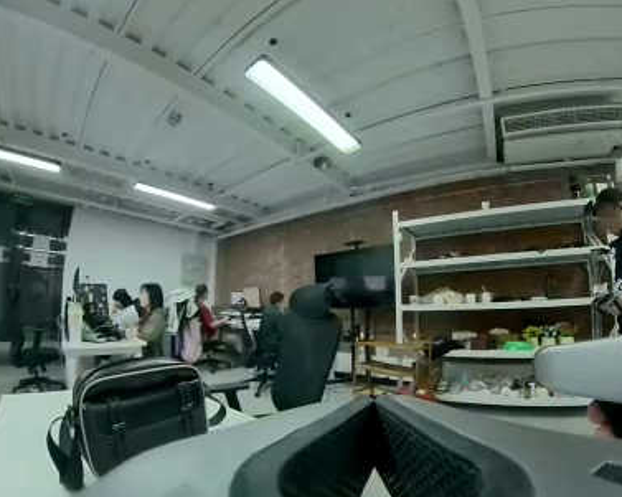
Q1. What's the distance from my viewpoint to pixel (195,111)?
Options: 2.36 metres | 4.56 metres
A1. 2.36 metres

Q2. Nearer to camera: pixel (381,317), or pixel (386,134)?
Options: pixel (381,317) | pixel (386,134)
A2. pixel (386,134)

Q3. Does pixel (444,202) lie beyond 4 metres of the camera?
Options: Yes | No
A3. No

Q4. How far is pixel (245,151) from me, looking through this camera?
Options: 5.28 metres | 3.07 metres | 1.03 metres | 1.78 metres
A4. 3.07 metres

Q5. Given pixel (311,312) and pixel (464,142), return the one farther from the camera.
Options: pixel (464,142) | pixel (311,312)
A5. pixel (464,142)

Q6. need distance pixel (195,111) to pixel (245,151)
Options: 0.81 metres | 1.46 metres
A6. 0.81 metres

